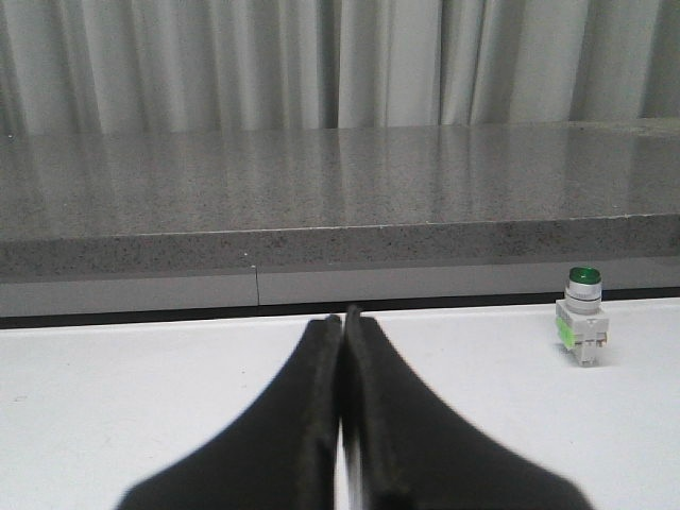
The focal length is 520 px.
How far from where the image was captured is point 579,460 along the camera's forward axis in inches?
13.87

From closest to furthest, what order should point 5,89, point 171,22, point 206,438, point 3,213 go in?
point 206,438
point 3,213
point 171,22
point 5,89

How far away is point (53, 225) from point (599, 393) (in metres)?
0.535

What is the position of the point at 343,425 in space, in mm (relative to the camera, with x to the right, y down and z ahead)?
(1, 39, 105)

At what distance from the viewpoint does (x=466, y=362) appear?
1.510ft

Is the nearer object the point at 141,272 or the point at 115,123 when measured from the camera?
the point at 141,272

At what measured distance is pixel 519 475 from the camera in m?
0.061

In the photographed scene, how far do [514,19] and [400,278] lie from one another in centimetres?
79.8

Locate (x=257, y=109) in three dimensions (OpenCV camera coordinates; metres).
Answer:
(-0.176, -0.257, 1.104)

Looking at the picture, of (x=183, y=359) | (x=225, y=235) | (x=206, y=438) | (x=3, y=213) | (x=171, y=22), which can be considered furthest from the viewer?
(x=171, y=22)

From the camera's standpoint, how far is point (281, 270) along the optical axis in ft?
1.739

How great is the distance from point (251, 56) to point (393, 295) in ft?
2.281

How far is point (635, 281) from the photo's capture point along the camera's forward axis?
556 mm

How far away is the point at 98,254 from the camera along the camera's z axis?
0.512 metres

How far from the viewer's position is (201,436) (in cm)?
38.3

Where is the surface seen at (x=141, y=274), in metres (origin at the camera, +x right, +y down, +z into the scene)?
(-0.200, 0.043, 0.525)

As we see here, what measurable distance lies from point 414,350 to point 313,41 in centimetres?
76.3

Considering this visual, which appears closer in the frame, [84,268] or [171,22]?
[84,268]

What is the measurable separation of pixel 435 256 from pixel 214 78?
2.498 feet

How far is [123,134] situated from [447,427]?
3.759 ft

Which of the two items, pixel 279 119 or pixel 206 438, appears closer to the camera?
pixel 206 438

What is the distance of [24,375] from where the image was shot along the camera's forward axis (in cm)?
45.7

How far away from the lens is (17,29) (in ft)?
3.360
